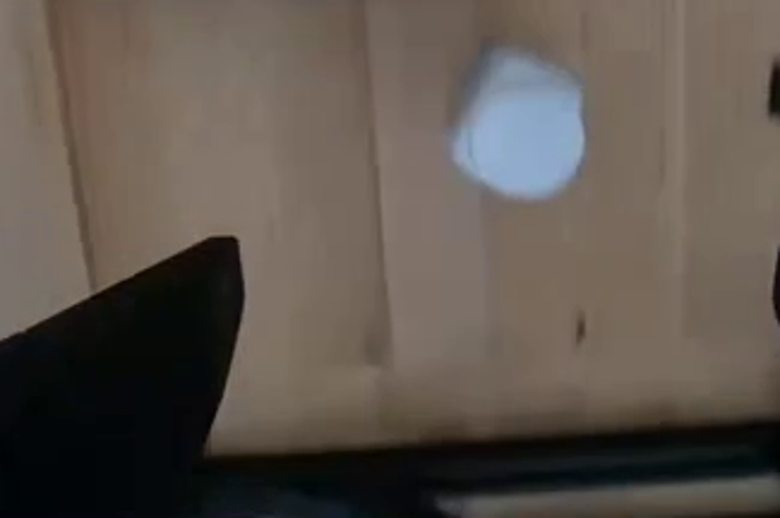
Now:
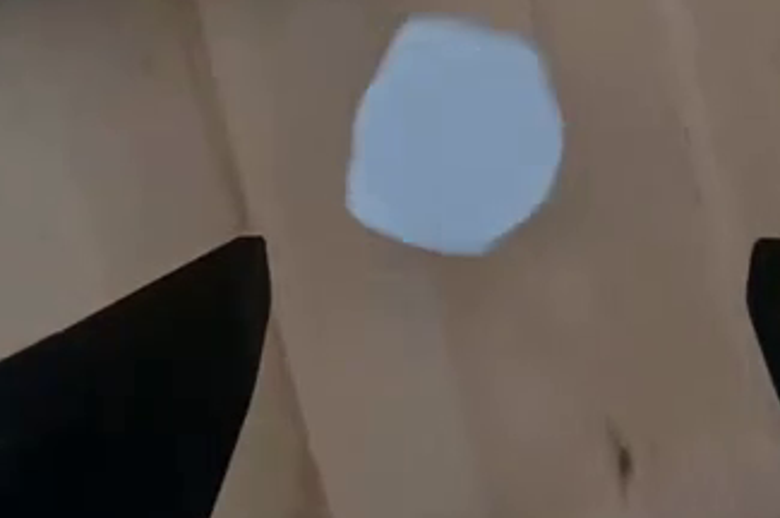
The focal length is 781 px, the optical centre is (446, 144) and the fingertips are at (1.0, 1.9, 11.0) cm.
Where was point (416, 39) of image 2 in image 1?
[509, 76]
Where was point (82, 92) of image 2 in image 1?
[284, 49]
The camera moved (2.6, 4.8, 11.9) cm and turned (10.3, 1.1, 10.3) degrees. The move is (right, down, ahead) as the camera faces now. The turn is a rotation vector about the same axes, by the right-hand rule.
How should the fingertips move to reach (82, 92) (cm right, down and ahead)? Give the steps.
Same point in image 1: (284, 49)
Lens distortion: small
Corrected for the turn = (284, 49) rotated by (-10.3, -1.1, -10.3) degrees = (267, 221)
Parallax in x = 267 - 82 = 185 px
Pixels from centre = 267 - 446 = -179 px
Depth = (focal length * move right - pixels from centre * move ahead) / parallax = (781 * 2.6 - (-179) * 11.9) / 185 = (2030.6 - (-2130.1)) / 185 = 4160.7 / 185 = 22.5 cm
Right of the camera = (x - centre x) * depth / focal length = (82 - 446) * 22.5 / 781 = -10.5 cm
Down from the camera = (y - centre y) * depth / focal length = (92 - 144) * 22.5 / 781 = -1.5 cm
Offset = (right, down, depth) - fingertips = (-10.5, -1.5, 22.5) - (1.0, 1.9, 11.0) = (-11.5, -3.4, 11.5) cm
Between the fingers? no
